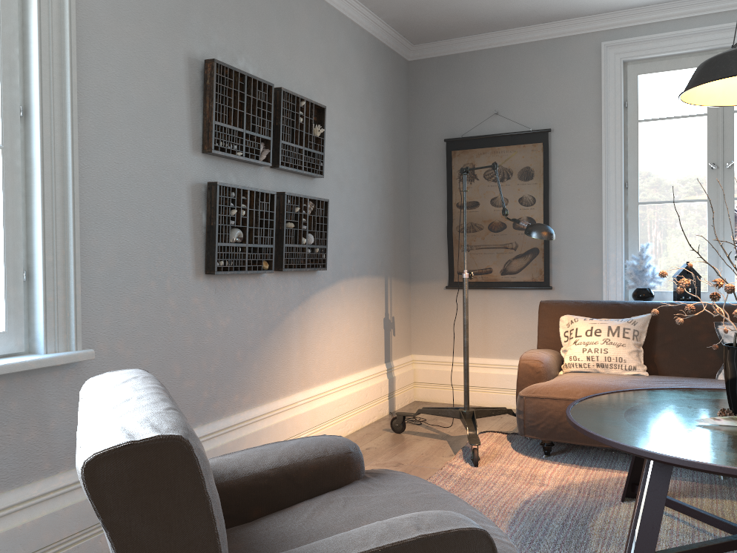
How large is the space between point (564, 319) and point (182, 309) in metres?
2.31

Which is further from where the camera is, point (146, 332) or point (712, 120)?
point (712, 120)

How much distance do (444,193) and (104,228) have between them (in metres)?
3.05

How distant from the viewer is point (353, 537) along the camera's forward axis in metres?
1.27

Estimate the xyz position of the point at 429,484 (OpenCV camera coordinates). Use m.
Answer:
(0.17, 0.58, 1.84)

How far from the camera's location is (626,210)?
14.8 feet

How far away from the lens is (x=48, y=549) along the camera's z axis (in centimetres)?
218

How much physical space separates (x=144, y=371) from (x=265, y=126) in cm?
182

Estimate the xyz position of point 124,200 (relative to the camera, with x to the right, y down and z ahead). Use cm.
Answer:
(-94, -29, 254)

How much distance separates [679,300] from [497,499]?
2113mm

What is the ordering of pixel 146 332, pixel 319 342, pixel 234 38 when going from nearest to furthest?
pixel 146 332
pixel 234 38
pixel 319 342

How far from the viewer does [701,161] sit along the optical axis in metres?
4.31

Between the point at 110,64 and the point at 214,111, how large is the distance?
0.54 m

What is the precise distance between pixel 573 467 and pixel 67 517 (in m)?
2.36

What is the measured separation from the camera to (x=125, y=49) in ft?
8.34

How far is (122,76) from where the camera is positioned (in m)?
2.53

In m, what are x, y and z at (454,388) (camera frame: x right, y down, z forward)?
(0.65, 0.85, 4.98)

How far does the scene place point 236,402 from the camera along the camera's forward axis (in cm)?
316

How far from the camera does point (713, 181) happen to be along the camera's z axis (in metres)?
4.27

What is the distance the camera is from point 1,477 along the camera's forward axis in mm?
2075

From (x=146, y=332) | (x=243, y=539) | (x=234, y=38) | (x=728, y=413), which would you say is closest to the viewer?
(x=243, y=539)

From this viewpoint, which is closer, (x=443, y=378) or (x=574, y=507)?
(x=574, y=507)

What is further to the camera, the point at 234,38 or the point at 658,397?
the point at 234,38
